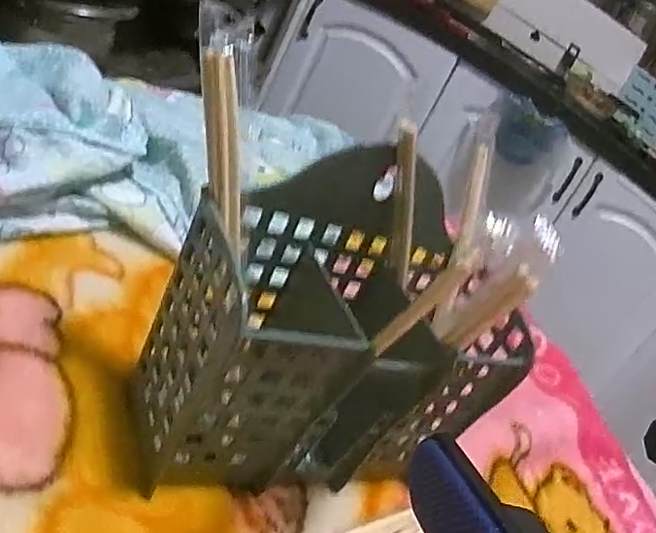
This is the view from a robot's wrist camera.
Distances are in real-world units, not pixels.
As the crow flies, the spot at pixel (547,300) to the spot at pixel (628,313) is 0.2m.
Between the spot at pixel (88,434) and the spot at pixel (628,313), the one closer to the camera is the spot at pixel (88,434).
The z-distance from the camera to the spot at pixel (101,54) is 0.9m.
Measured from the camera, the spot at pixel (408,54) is 1.4m away.
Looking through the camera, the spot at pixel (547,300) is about 1.5m away.
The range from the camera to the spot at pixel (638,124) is 1.7m.
